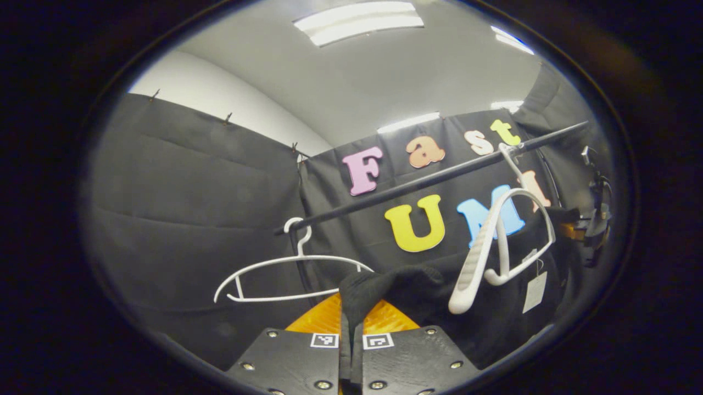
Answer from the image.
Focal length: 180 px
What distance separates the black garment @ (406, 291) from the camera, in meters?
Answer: Its depth is about 0.127m.
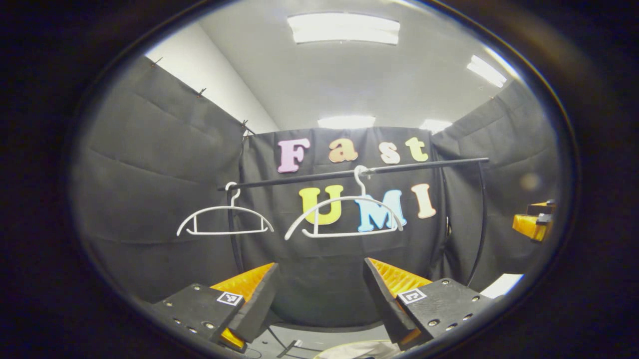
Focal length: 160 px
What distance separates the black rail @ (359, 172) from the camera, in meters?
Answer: Its depth is about 0.418m.
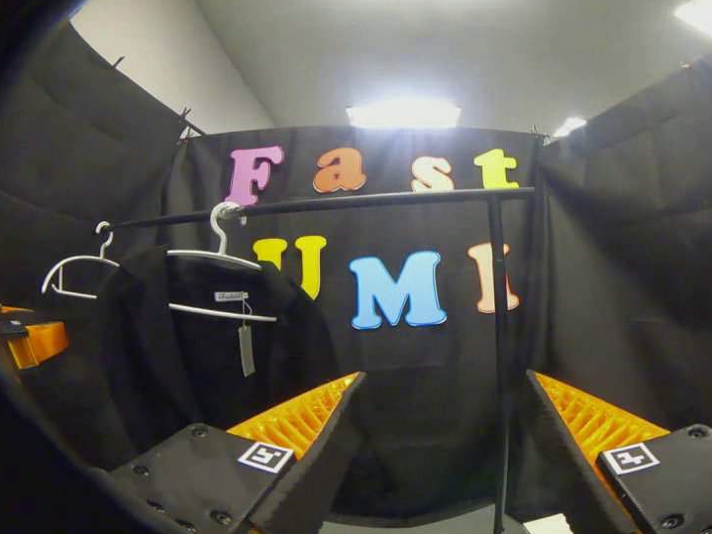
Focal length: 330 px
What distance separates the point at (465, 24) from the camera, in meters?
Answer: Its depth is about 1.571m.
